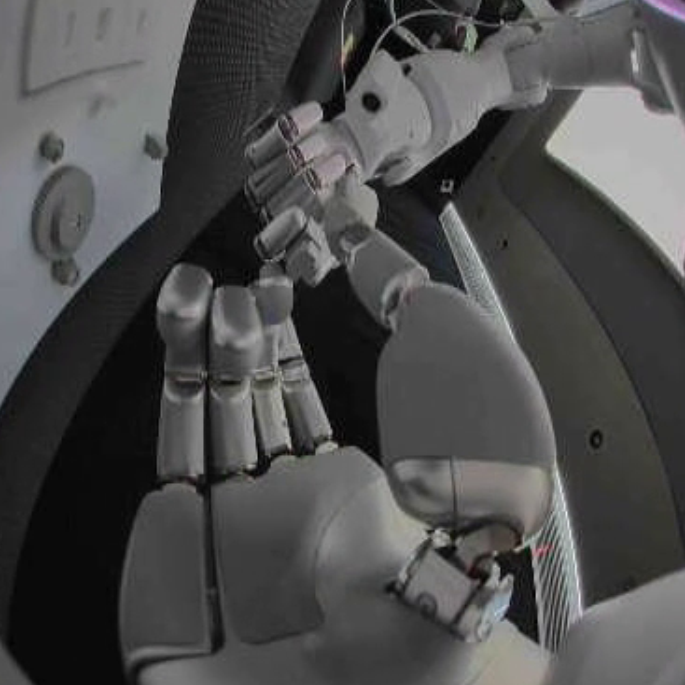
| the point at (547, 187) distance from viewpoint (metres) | 1.40 |
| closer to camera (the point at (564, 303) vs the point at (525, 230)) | point at (564, 303) |
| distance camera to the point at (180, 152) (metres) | 0.25 |
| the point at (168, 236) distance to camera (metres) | 0.33 |
